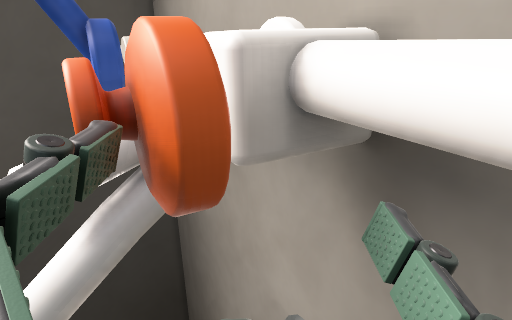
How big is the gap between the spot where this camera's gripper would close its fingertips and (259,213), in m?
0.720

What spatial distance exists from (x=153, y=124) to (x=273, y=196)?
0.649 meters

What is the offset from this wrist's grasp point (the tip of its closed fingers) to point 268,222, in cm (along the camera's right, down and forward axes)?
(3.3, 13.7, 67.3)

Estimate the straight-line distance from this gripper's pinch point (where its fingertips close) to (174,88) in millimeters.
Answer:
59

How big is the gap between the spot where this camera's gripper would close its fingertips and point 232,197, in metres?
0.867

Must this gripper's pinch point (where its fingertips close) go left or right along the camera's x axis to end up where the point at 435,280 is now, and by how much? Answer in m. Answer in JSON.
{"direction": "right", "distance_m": 0.067}

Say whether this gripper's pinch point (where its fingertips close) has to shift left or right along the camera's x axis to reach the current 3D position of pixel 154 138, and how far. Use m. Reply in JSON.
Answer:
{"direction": "left", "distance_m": 0.045}

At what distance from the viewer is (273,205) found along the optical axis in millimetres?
805

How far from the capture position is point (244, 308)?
111.4 centimetres

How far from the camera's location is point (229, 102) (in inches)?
13.64

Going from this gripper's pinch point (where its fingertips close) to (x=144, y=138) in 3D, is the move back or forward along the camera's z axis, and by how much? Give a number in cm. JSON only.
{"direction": "forward", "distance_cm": 2.0}

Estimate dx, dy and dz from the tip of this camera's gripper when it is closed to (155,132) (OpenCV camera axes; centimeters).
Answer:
(-4.3, -2.7, -1.1)

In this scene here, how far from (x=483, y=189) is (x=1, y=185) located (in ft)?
1.351

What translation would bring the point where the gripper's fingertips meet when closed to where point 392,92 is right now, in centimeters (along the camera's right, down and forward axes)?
(9.9, -6.2, 7.4)

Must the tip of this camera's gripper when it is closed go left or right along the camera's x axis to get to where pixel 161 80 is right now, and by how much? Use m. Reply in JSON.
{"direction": "left", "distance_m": 0.038}

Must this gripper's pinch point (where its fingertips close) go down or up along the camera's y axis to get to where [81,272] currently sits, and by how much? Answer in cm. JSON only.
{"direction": "down", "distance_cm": 9.8}

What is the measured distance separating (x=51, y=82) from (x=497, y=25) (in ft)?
4.805

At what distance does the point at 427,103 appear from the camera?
0.222 meters

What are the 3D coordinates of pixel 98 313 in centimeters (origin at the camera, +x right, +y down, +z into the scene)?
(-77.9, 76.0, 172.9)

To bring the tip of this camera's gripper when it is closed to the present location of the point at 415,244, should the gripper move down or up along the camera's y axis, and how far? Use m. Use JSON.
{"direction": "down", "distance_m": 0.022}
